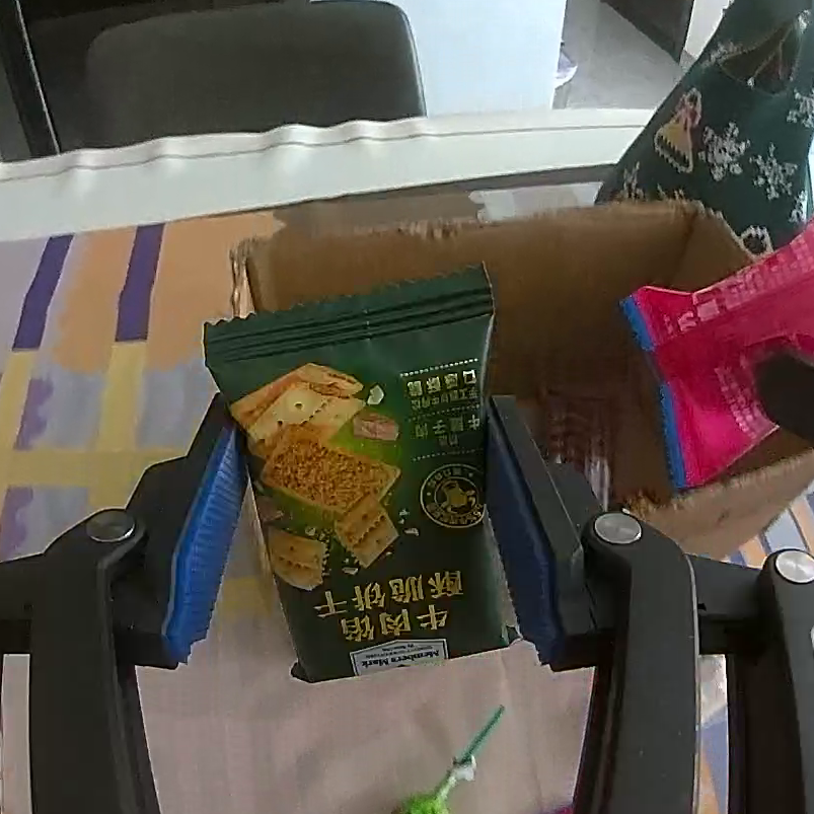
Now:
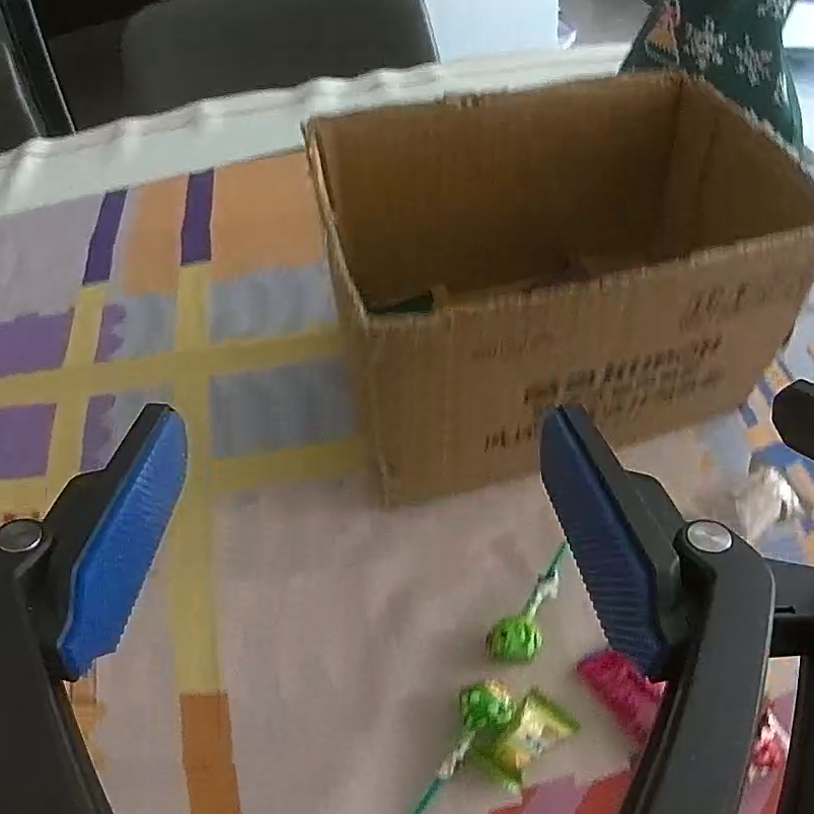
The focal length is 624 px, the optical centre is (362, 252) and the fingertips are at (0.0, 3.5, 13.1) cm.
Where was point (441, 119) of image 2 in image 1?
[402, 248]
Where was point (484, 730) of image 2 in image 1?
out of view
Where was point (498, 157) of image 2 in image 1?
[469, 287]
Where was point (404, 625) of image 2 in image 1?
[311, 783]
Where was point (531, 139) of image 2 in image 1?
[510, 271]
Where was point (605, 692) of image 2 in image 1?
out of view
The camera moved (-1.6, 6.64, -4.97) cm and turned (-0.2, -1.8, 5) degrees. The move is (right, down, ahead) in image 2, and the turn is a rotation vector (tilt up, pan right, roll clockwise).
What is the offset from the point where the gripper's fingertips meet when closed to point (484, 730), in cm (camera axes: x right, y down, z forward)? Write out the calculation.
Same point in image 1: out of view, so can't triangulate
Depth by eye ≈ 20.6 cm
Right of the camera ≈ 5.2 cm
Down from the camera ≈ 20.5 cm
From the fingertips = (right, down, depth) − fingertips = (5.2, 20.5, 20.6) − (0.0, 3.5, 13.1) = (5.2, 17.0, 7.5) cm
If I closed now, would that point be between the fingertips? no
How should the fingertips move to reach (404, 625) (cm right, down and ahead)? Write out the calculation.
Same point in image 1: (311, 783)
Lens distortion: too large to triangulate
Depth by eye ≈ 25.8 cm
Right of the camera ≈ 2.0 cm
Down from the camera ≈ 17.8 cm
From the fingertips = (right, down, depth) − fingertips = (2.0, 17.8, 25.8) − (0.0, 3.5, 13.1) = (2.0, 14.3, 12.7) cm
If I closed now, would that point be between the fingertips? no
